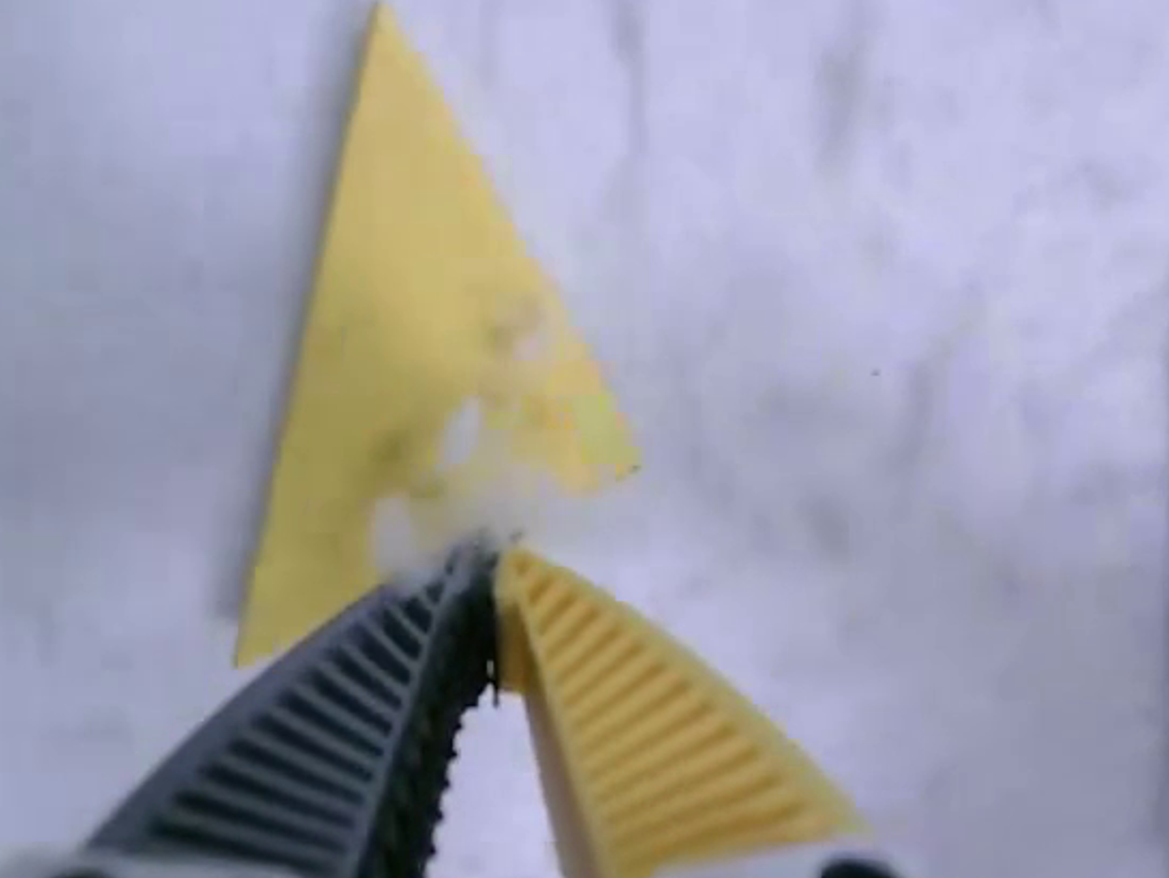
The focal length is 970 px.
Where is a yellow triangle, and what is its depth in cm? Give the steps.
Pixel: (434, 320)
Endpoints: (305, 333), (611, 399)
Apparent span = √((611 − 305)² + (399 − 333)²) = 313 px
True span ≈ 4.5 cm
Depth = focal length × true span / apparent span = 970 × 4.5 / 313 = 13.9 cm
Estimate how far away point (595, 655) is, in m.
0.11
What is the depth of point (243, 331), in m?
0.14
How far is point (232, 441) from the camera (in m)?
0.14
